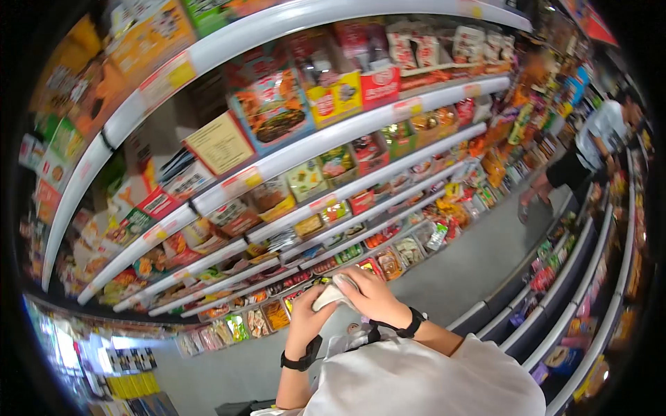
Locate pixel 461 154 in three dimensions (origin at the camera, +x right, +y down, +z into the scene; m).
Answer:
(0.518, -0.227, 0.765)

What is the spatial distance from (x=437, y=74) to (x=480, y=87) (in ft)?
0.60

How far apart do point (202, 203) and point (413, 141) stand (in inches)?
19.97

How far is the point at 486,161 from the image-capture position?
1315 millimetres

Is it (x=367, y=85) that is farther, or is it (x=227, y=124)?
(x=367, y=85)

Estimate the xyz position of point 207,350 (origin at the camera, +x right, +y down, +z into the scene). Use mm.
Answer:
(-954, 1039, 1070)

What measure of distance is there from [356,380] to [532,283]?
1272 millimetres

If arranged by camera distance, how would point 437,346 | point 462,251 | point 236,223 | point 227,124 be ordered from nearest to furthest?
point 227,124
point 437,346
point 236,223
point 462,251

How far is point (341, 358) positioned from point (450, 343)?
21.0 cm

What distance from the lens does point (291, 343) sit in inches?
12.16

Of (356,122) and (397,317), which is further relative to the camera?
(356,122)

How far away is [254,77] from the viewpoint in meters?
0.26

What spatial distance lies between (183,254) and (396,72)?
649 millimetres

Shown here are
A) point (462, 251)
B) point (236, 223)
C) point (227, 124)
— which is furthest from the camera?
point (462, 251)

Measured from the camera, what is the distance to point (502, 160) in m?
1.31

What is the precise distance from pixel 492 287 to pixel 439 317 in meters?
0.49

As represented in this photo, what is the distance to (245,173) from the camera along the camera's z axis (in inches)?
13.19

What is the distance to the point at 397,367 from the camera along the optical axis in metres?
0.25

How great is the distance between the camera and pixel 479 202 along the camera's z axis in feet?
4.32

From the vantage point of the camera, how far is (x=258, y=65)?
0.25m

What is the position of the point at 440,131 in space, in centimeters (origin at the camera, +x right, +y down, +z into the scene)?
(30.6, -22.8, 55.5)

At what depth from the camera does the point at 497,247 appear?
4.094 feet
